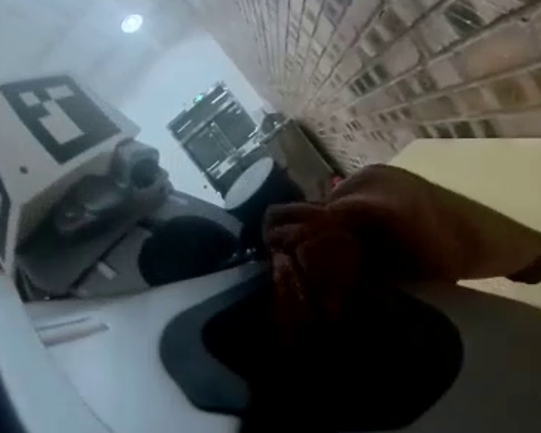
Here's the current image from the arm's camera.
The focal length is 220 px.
Input: How far is the spot at pixel x=207, y=127 to the spot at pixel x=146, y=219 in mm?
Output: 5649 millimetres
Input: Which is the more distant of the spot at pixel x=207, y=127 and the spot at pixel x=130, y=151?
Output: the spot at pixel x=207, y=127
Input: Estimate the distance that separates the spot at pixel x=153, y=70 and the spot at pixel x=130, y=151. Answer in mm.
Output: 6113 millimetres
Input: Tell me: the spot at pixel x=146, y=219 or the spot at pixel x=370, y=124, which is nearer the camera?
Output: the spot at pixel x=146, y=219
